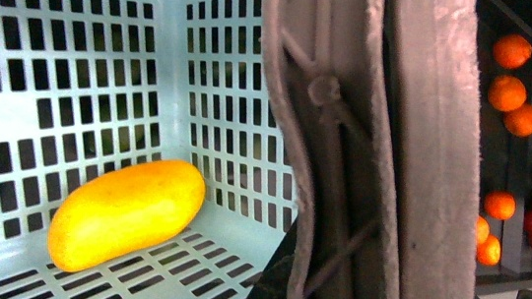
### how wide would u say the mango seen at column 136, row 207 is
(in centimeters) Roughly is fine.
6 cm

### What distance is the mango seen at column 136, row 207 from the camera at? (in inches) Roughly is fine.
11 in

